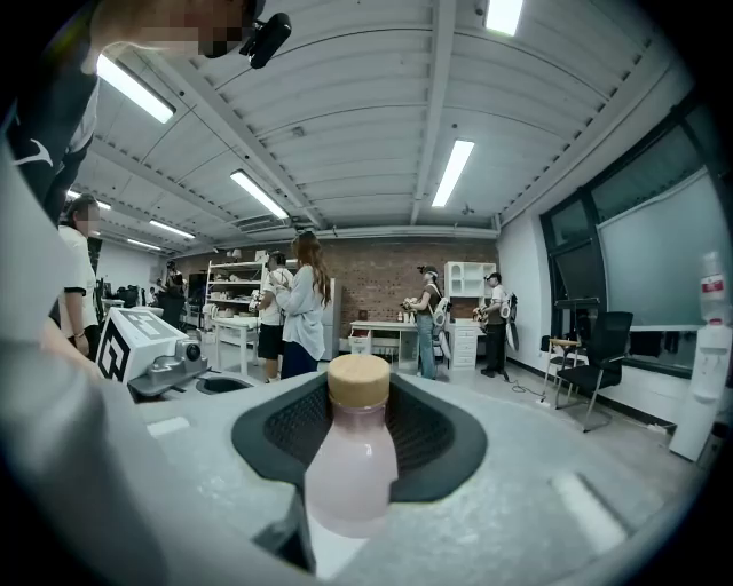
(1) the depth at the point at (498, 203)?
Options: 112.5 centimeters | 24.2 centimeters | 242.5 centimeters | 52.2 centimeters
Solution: 242.5 centimeters
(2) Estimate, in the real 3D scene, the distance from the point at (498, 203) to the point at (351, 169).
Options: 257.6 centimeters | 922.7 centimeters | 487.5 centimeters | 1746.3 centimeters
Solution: 257.6 centimeters
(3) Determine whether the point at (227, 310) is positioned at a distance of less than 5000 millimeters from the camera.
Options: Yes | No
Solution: Yes
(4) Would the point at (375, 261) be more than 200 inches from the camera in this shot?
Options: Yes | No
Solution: No
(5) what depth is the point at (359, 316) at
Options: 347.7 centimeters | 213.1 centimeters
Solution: 347.7 centimeters
